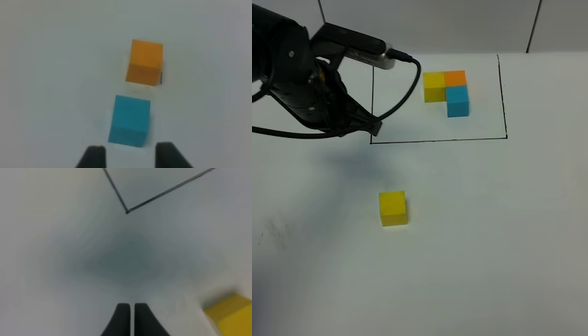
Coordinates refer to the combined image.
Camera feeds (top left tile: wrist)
**Question:** What is the separation between the fingertips and the blue block at x=129, y=120?
**Answer:** About 24.1 cm from the blue block at x=129, y=120.

